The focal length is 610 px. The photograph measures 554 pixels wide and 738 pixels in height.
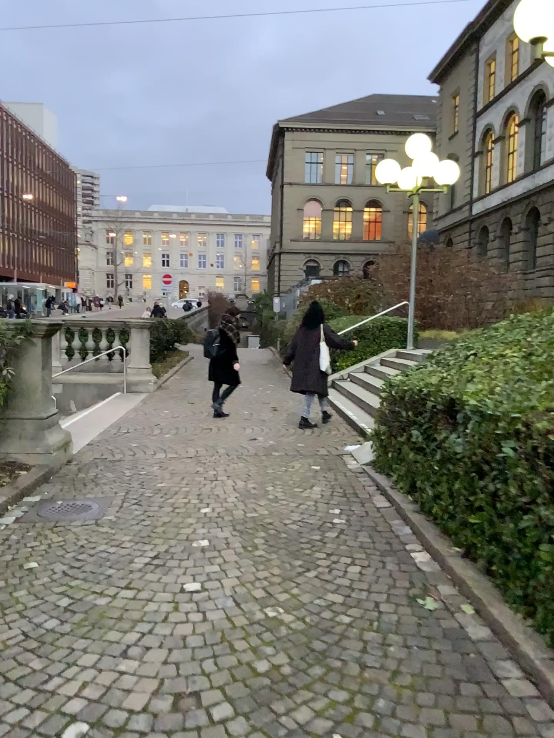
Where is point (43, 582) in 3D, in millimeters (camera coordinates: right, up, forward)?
(-1279, -1219, 3357)

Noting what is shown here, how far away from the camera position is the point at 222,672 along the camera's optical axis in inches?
98.7

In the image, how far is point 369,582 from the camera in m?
3.32

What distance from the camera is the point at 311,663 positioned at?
8.43 ft

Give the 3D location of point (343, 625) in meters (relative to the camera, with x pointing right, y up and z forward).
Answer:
(0.32, -1.25, 2.87)

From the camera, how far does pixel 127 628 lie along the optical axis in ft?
9.32

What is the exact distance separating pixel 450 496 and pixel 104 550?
2168mm

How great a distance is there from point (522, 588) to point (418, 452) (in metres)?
1.75

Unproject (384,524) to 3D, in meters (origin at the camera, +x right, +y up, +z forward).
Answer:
(0.75, -1.13, 4.22)

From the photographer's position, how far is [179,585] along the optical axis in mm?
3277

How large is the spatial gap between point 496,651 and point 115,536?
7.97 ft

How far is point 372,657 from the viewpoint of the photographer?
2607 millimetres

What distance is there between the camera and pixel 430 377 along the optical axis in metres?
4.75

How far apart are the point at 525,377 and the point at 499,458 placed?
0.63 meters

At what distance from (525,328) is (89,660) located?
387cm

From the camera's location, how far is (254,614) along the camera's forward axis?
2.98 meters

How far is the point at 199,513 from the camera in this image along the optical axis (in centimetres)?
443
